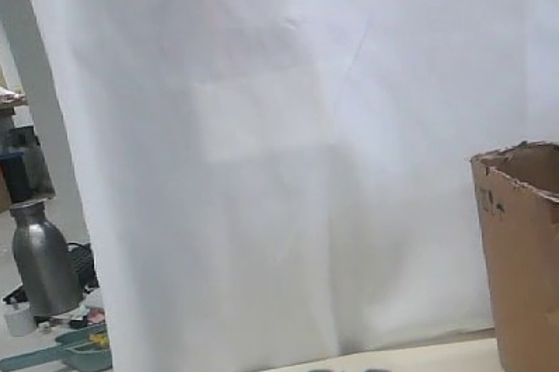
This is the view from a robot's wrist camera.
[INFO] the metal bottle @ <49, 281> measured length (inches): 6.6
